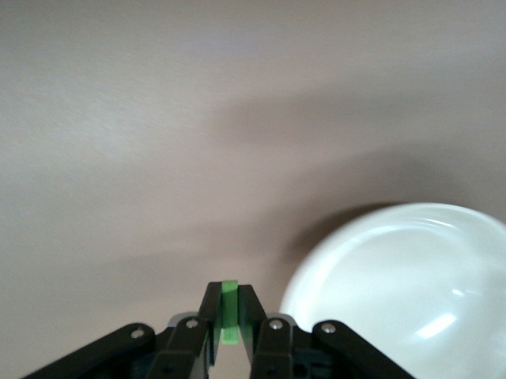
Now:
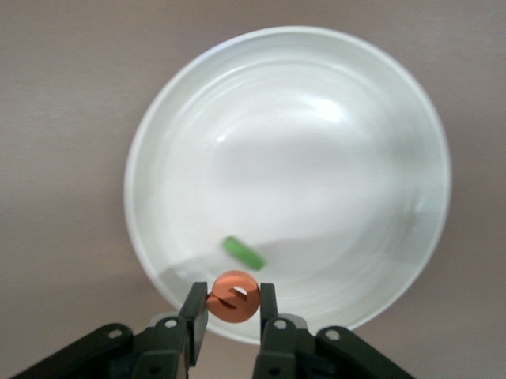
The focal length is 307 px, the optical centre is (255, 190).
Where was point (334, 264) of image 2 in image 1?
[441, 358]
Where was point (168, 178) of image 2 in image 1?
[313, 304]
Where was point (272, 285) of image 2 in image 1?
on the gripper
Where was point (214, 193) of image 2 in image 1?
[346, 310]
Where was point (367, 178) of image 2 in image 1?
[473, 293]
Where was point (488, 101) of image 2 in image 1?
out of view
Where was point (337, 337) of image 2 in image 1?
on the gripper
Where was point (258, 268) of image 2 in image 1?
hidden
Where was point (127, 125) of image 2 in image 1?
[277, 261]
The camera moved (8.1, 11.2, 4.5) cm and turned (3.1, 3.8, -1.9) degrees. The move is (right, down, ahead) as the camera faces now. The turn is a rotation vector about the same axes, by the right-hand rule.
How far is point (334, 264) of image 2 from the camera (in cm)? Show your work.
Match in image 1: (441, 358)
Lens distortion: small
Corrected for the turn = (441, 358) rotated by (-3.1, -3.8, 1.9) degrees = (414, 379)
Disparity in y = 379 - 264 = 115 px
Pixels from centre = 379 - 190 = 189 px
Depth = (focal length * move down - pixels from centre * move ahead) / disparity = (307 * 11.2 - 189 * 4.5) / 115 = (3438.4 - 850.5) / 115 = 2587.9 / 115 = 22.5 cm
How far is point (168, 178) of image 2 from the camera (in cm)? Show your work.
Match in image 1: (313, 304)
Lens distortion: small
Corrected for the turn = (313, 304) rotated by (-3.1, -3.8, 1.9) degrees = (289, 324)
Disparity in y = 324 - 178 = 146 px
Pixels from centre = 324 - 190 = 134 px
Depth = (focal length * move down - pixels from centre * move ahead) / disparity = (307 * 11.2 - 134 * 4.5) / 146 = (3438.4 - 603) / 146 = 2835.4 / 146 = 19.4 cm
